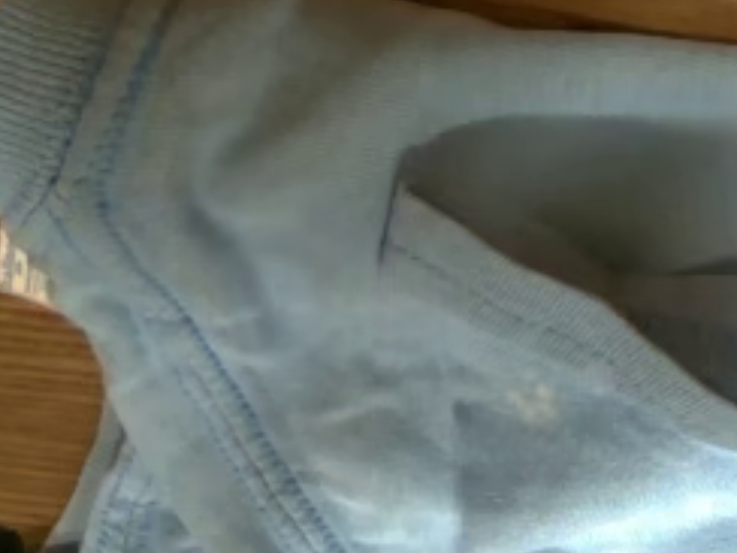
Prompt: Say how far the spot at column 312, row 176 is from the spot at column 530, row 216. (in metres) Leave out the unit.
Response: 0.039

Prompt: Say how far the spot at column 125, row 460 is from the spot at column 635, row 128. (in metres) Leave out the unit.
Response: 0.122

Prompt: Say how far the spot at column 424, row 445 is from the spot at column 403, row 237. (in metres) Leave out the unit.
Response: 0.038

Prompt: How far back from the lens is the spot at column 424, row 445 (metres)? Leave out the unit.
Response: 0.168

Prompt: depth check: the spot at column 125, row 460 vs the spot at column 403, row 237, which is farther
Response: spot at column 125, row 460

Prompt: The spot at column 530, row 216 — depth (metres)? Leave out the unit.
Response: 0.165

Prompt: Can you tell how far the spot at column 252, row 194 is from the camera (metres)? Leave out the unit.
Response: 0.150

